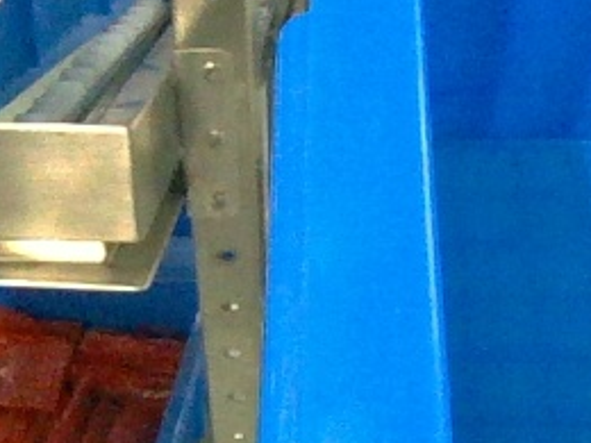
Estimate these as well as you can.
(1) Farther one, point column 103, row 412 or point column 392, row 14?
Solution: Point column 103, row 412.
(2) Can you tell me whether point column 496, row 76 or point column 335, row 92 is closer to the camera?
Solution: Point column 335, row 92.
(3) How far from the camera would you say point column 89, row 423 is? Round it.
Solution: 38 in.
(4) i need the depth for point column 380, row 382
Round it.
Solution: 4 in.
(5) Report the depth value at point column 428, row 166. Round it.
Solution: 4 in.
